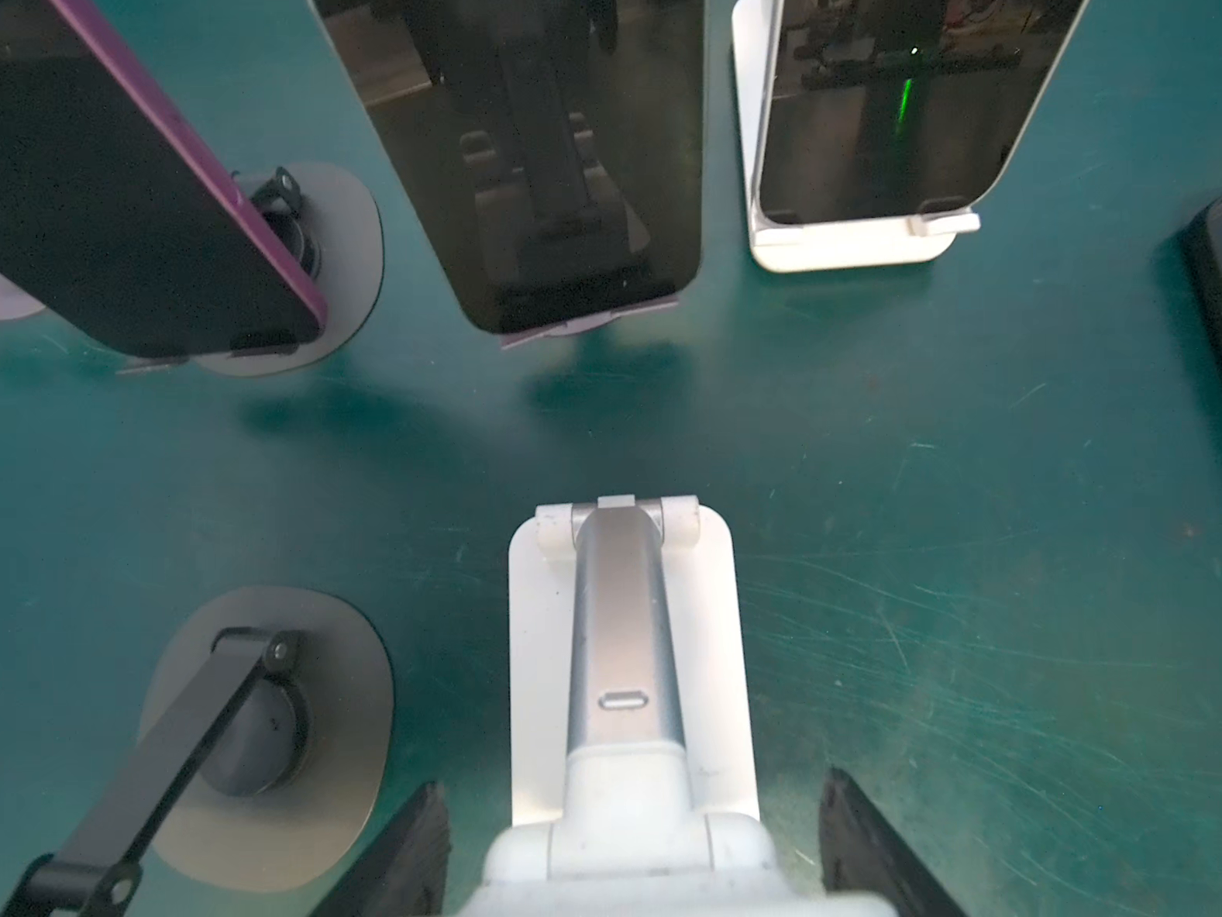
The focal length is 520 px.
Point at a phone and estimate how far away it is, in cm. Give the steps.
Location: (907, 75)
Endpoints: (762, 106), (1034, 106)
Span in pixels = 1034 − 762 = 272 px
Physical span ≈ 6.4 cm
Depth = focal length × physical span ÷ span in pixels = 520 × 6.4 ÷ 272 = 12.2 cm
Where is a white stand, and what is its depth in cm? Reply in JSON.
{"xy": [892, 240], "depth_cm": 15.8}
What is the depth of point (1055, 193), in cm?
17.3
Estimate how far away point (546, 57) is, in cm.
9.2
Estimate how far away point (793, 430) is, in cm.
16.4
